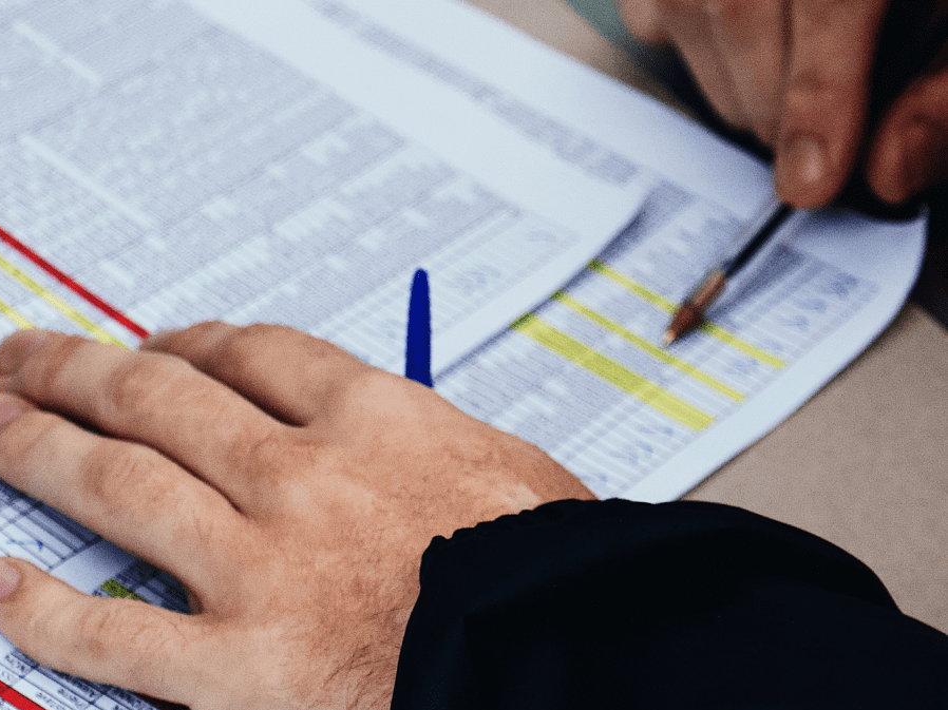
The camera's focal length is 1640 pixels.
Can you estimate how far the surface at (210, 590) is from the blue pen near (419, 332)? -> About 4.3 in
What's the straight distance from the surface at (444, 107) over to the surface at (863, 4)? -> About 5.8 in
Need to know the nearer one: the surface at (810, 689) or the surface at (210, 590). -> The surface at (810, 689)
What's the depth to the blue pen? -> About 19.2 in
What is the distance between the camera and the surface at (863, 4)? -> About 21.5 in
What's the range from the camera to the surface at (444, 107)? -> About 23.5 in
